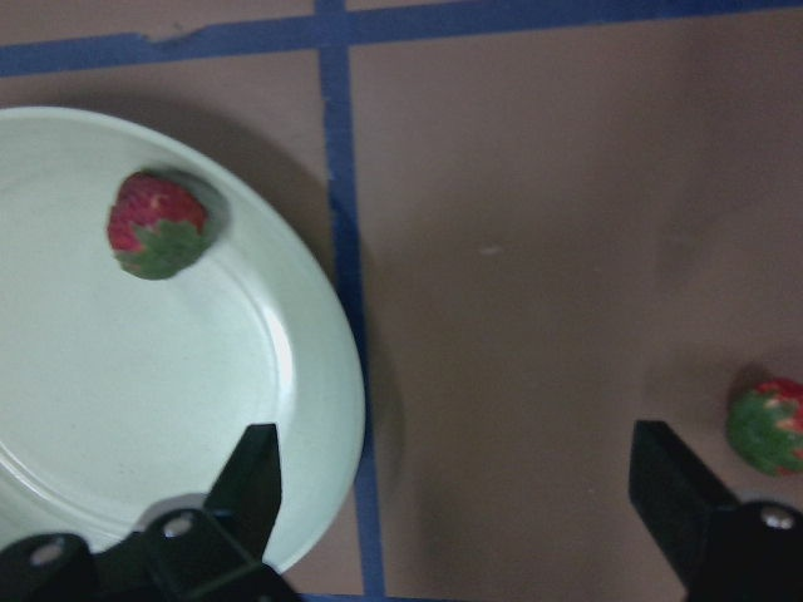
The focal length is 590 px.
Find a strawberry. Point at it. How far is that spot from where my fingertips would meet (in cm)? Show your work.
Where the fingertips would meet: pixel (453, 441), depth ≈ 15.9 cm
Strawberry: pixel (157, 220), depth ≈ 17.3 cm
Ahead = object depth − fingertip depth = 17.3 − 15.9 = 1.4 cm
Right of the fingertips ≈ -8.6 cm
Down from the fingertips ≈ -6.2 cm
Total distance = √(ahead² + right² + down²) = √(1.4² + (-8.6)² + (-6.2)²) = 10.7 cm
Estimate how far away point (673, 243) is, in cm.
19.0
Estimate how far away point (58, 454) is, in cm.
23.9
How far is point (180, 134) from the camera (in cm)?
19.5
